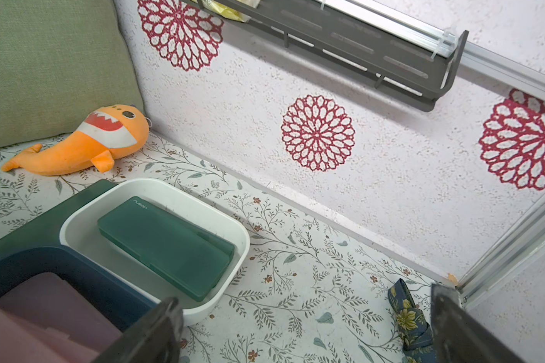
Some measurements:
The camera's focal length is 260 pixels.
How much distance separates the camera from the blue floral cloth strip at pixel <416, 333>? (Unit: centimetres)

42.7

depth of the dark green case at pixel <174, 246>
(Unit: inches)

15.9

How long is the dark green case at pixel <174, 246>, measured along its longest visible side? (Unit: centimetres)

20.4

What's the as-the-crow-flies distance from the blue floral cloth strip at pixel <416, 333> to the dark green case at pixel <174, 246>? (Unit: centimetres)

41.3

